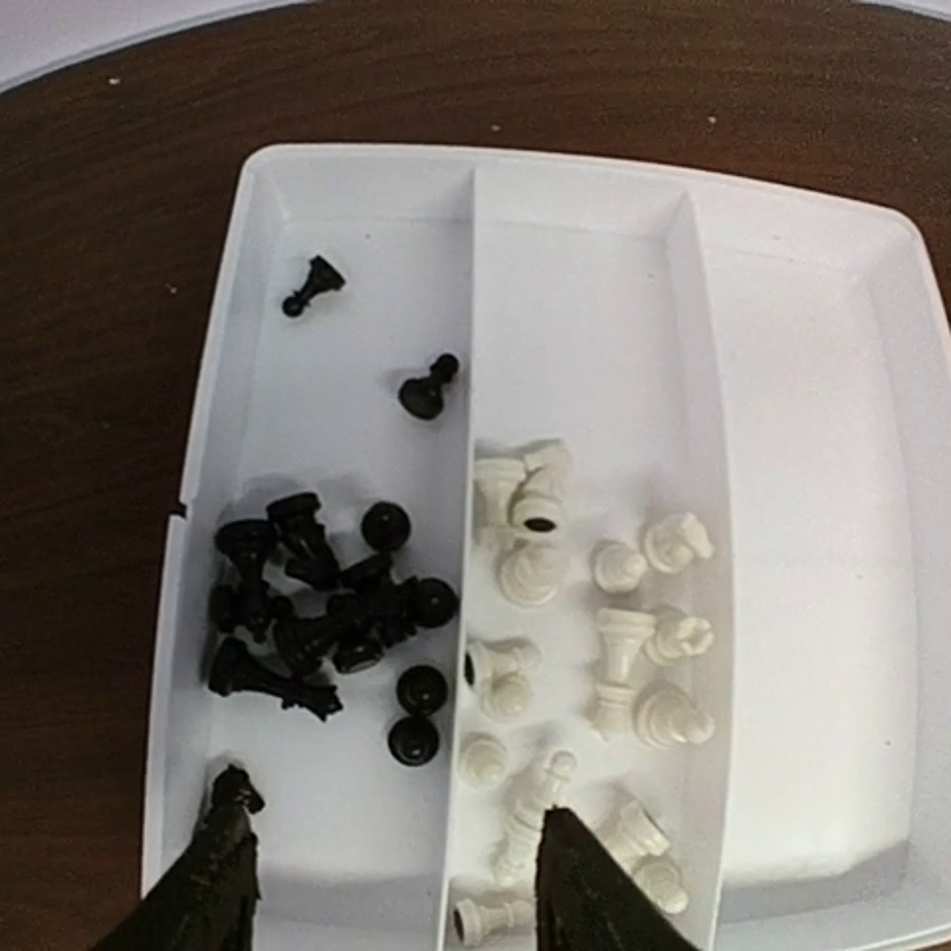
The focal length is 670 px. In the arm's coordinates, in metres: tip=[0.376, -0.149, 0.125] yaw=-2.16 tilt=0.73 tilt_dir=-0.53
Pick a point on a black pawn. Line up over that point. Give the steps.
Black pawn: pixel (415, 741)
Going straight down, the gripper lands at: (413, 771)
Gap right in the image ≈ 0.000 m
Gap up in the image ≈ 0.009 m
Image right, in the arm's axes = (cos(yaw), sin(yaw)) = (cos(-2.16), sin(-2.16)) = (-0.556, -0.831)
Image up, in the arm's axes = (-sin(yaw), cos(yaw)) = (0.831, -0.556)
Move = gap right × image right + gap up × image up = 0.000 × (-0.556, -0.831) + 0.009 × (0.831, -0.556) = (0.007, -0.005) m
Target = tip + move = (0.376, -0.149) + (0.007, -0.005) = (0.383, -0.154) m
Distance to move = √(0.007² + (-0.005)²) = 0.009 m
Already lined up (within 0.02 m)? 0.009 < 0.02, so yes
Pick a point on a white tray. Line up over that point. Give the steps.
White tray: pixel (819, 831)
Going straight down, the gripper lands at: (413, 771)
Gap right in the image ≈ 0.144 m
Gap up in the image ≈ -0.035 m
Image right, in the arm's axes = (cos(yaw), sin(yaw)) = (cos(-2.16), sin(-2.16)) = (-0.556, -0.831)
Image up, in the arm's axes = (-sin(yaw), cos(yaw)) = (0.831, -0.556)
Move = gap right × image right + gap up × image up = 0.144 × (-0.556, -0.831) + (-0.035) × (0.831, -0.556) = (-0.109, -0.100) m
Target = tip + move = (0.376, -0.149) + (-0.109, -0.100) = (0.267, -0.249) m
Distance to move = √((-0.109)² + (-0.100)²) = 0.148 m
Already lined up (within 0.02 m)? 0.148 ≥ 0.02, so no
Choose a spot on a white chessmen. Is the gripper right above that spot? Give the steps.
White chessmen: pixel (674, 543)
Going straight down, the gripper lands at: (413, 771)
Gap right in the image ≈ 0.081 m
Gap up in the image ≈ 0.066 m
Image right, in the arm's axes = (cos(yaw), sin(yaw)) = (cos(-2.16), sin(-2.16)) = (-0.556, -0.831)
Image up, in the arm's axes = (-sin(yaw), cos(yaw)) = (0.831, -0.556)
Move = gap right × image right + gap up × image up = 0.081 × (-0.556, -0.831) + 0.066 × (0.831, -0.556) = (0.010, -0.104) m
Target = tip + move = (0.376, -0.149) + (0.010, -0.104) = (0.386, -0.253) m
Distance to move = √(0.010² + (-0.104)²) = 0.104 m
Lined up (within 0.02 m)? 0.104 ≥ 0.02, so no
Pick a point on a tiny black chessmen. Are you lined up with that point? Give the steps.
Tiny black chessmen: pixel (321, 278)
Going straight down, the gripper lands at: (413, 771)
Gap right in the image ≈ -0.033 m
Gap up in the image ≈ 0.167 m
Image right, in the arm's axes = (cos(yaw), sin(yaw)) = (cos(-2.16), sin(-2.16)) = (-0.556, -0.831)
Image up, in the arm's axes = (-sin(yaw), cos(yaw)) = (0.831, -0.556)
Move = gap right × image right + gap up × image up = -0.033 × (-0.556, -0.831) + 0.167 × (0.831, -0.556) = (0.157, -0.065) m
Target = tip + move = (0.376, -0.149) + (0.157, -0.065) = (0.533, -0.214) m
Distance to move = √(0.157² + (-0.065)²) = 0.170 m
Lined up (within 0.02 m)? 0.170 ≥ 0.02, so no
